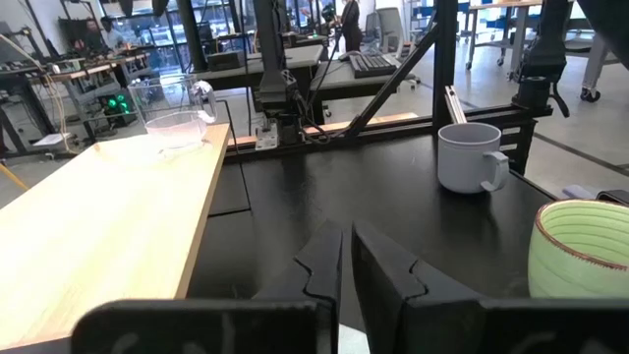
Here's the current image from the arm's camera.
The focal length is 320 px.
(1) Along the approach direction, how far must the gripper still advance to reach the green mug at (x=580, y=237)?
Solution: ~146 millimeters
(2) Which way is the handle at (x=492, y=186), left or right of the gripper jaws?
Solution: right
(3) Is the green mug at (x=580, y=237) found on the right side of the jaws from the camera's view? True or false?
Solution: true
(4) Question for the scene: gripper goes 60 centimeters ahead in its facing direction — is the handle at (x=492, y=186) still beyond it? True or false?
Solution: false
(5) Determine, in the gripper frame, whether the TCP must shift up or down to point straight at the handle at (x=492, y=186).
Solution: down
